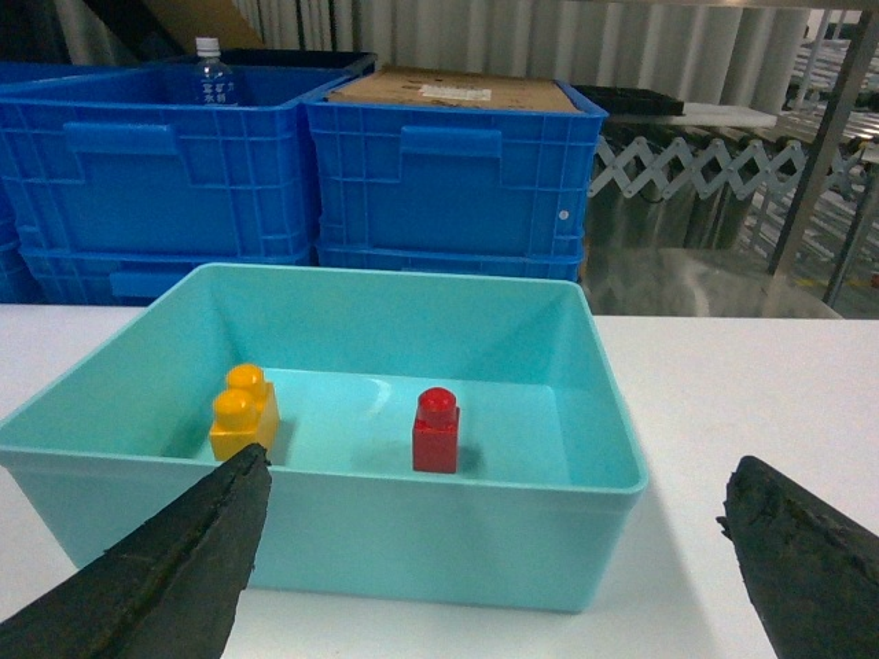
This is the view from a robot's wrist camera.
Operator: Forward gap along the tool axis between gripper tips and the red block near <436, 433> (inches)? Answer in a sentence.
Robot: For the fingertips to be even with the red block near <436, 433>, the arm must advance 8.2 inches.
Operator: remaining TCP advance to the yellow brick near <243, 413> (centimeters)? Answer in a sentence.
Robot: In the gripper's forward direction, the gap from the tips to the yellow brick near <243, 413> measures 20.4 centimeters.
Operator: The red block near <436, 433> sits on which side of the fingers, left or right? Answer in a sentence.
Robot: To bring the tool in line with the red block near <436, 433>, nudge it left.
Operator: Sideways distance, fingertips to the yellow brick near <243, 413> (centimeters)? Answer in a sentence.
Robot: To line the gripper up with the yellow brick near <243, 413>, it needs to move 14.6 centimeters left.
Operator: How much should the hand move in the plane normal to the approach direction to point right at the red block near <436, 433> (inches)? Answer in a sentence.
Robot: The in-plane displacement from the gripper axis to the red block near <436, 433> amounts to 0.9 inches left and 6.4 inches down.
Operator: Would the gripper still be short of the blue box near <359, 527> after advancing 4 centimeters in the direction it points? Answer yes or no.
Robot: Yes
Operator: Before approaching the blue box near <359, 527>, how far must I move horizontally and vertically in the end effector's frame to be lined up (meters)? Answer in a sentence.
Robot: To center the blue box near <359, 527> on the tool axis, the gripper moves 0.055 meters left and 0.138 meters down.
